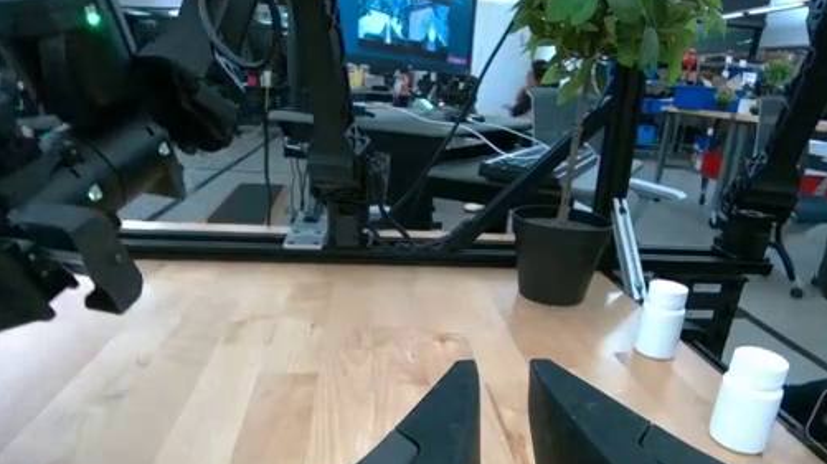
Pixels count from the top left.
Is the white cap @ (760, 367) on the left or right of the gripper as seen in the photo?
right
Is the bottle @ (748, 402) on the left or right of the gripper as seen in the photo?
right
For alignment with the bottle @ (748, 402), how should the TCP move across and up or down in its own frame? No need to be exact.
right 204 mm and down 155 mm
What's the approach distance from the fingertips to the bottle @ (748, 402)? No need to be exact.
around 235 mm
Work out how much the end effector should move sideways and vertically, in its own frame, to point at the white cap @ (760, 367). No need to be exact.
right 209 mm and down 129 mm
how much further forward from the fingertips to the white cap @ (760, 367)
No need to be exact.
around 239 mm
